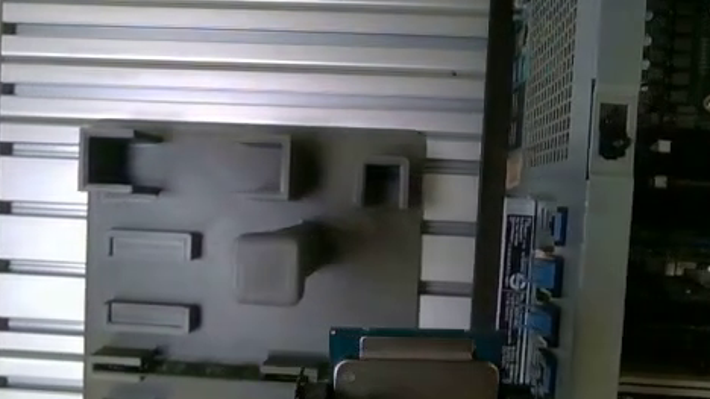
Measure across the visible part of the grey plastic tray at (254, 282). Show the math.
Real span ≈ 21.6 cm
Edges: (86, 278), (415, 288)
Span in the image = √((415 - 86)² + (288 - 278)²) = 329 px
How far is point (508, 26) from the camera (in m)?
0.36
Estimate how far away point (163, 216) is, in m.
0.39
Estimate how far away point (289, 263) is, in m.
0.25
